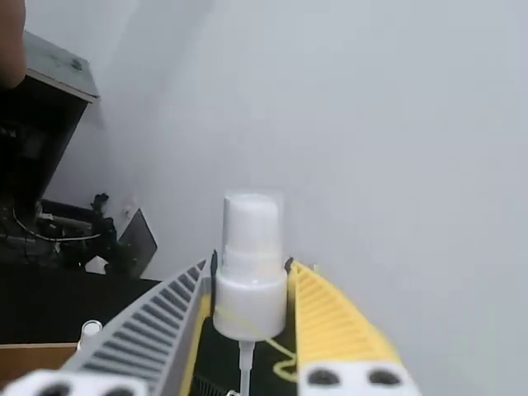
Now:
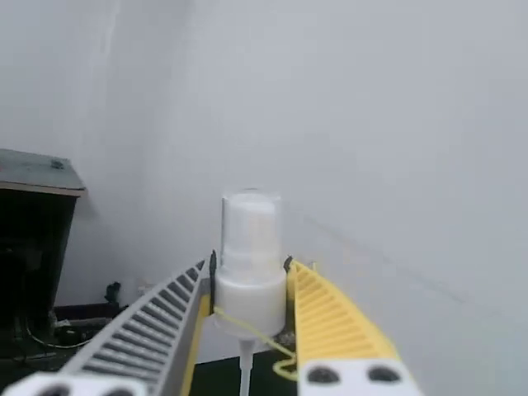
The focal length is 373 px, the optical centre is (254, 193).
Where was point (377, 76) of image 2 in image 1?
[382, 83]
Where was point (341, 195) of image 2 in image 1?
[321, 175]
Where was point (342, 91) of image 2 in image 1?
[350, 87]
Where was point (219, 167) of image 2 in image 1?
[225, 120]
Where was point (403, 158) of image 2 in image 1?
[380, 160]
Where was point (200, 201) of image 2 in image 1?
[199, 144]
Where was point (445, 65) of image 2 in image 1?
[438, 93]
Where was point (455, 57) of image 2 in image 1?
[448, 89]
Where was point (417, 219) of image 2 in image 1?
[374, 211]
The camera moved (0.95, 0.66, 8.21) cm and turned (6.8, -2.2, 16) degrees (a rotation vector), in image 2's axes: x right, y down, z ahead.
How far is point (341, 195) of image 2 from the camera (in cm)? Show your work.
In image 1: (321, 175)
Lens distortion: small
With the camera's turn undone = (321, 175) rotated by (-6.8, 2.2, -16) degrees = (334, 199)
Parallax in x = 334 − 341 = -7 px, too small to triangulate
Estimated depth ≈ 52.9 cm
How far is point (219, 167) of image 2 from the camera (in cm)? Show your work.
In image 1: (225, 120)
Lens distortion: small
With the camera's turn undone = (225, 120) rotated by (-6.8, 2.2, -16) degrees = (227, 173)
Parallax in x = 227 − 219 = 8 px, too small to triangulate
Estimated depth ≈ 71.5 cm
